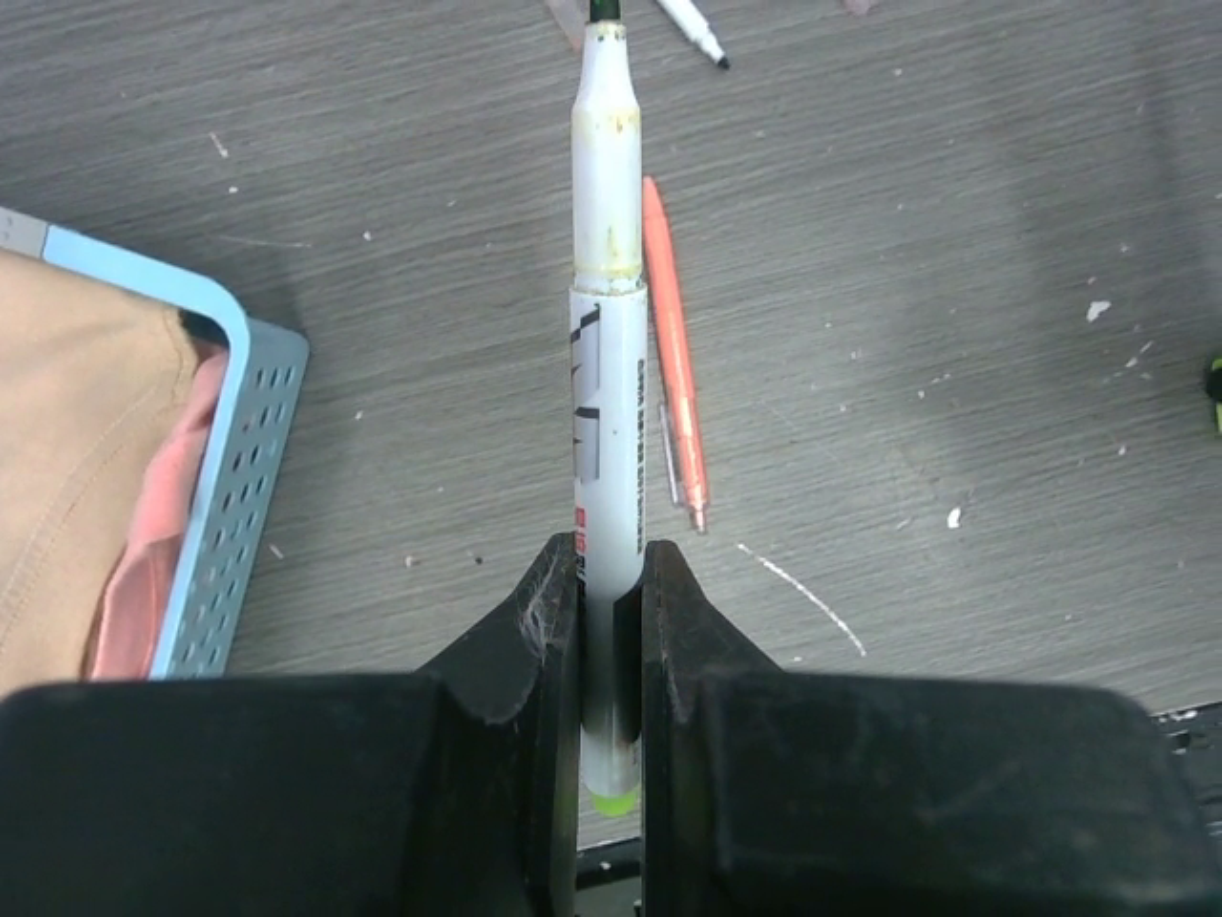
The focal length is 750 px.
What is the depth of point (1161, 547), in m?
0.332
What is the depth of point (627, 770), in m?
0.118
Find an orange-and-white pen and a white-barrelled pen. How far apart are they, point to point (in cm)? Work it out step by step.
Orange-and-white pen: at (659, 253), depth ≈ 29.8 cm
White-barrelled pen: at (608, 300), depth ≈ 9.1 cm
Difference across the image ≈ 6.7 cm
Depth difference = 29.8 − 9.1 = 20.7 cm
Distance = √(difference across the image² + depth difference²) = √(6.7² + 20.7²) = 21.8 cm
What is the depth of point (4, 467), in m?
0.242
